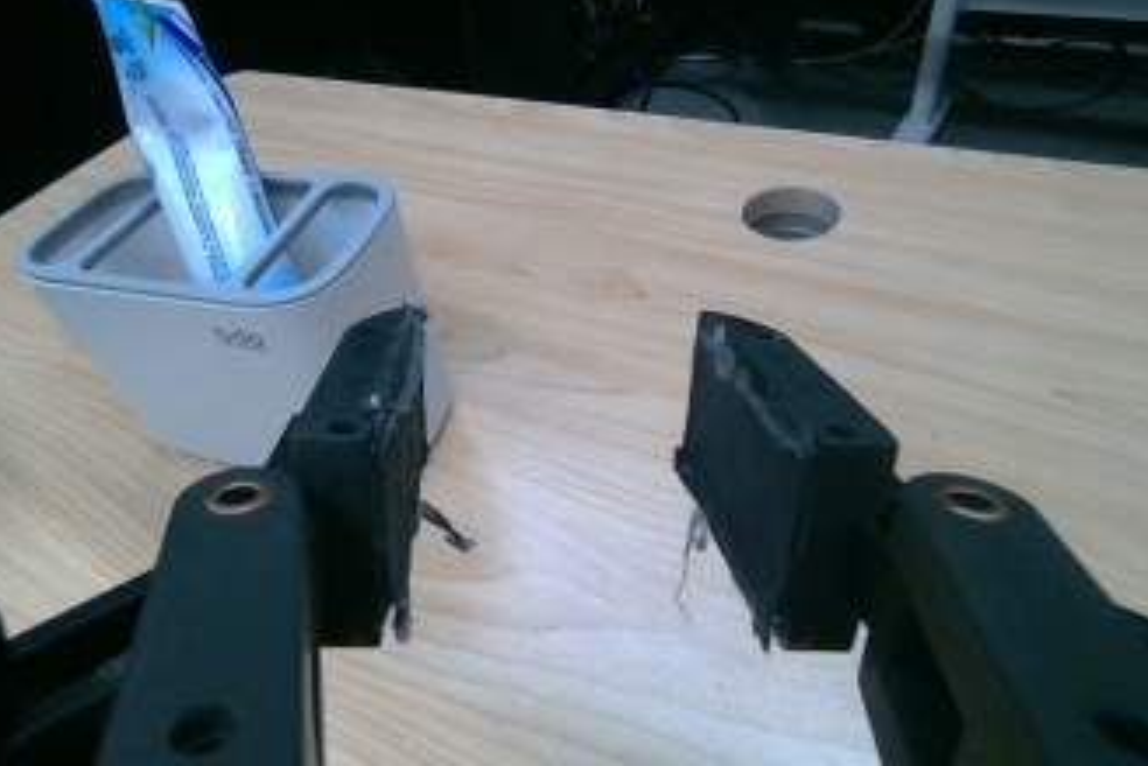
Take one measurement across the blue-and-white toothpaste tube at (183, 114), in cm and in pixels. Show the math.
Actual size ≈ 3.9 cm
Opposite edges: (136, 134), (230, 96)
Apparent size = √((230 - 136)² + (134 - 96)²) = 101 px
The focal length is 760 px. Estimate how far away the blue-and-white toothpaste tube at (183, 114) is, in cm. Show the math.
Distance = focal length × actual size / apparent size = 760 × 3.9 / 101 = 29.3 cm
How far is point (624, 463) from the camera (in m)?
0.309
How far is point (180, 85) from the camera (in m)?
0.280
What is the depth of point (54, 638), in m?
0.063
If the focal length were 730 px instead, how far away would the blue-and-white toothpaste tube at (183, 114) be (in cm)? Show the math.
Distance = focal length × actual size / apparent size = 730 × 3.9 / 101 = 28.2 cm
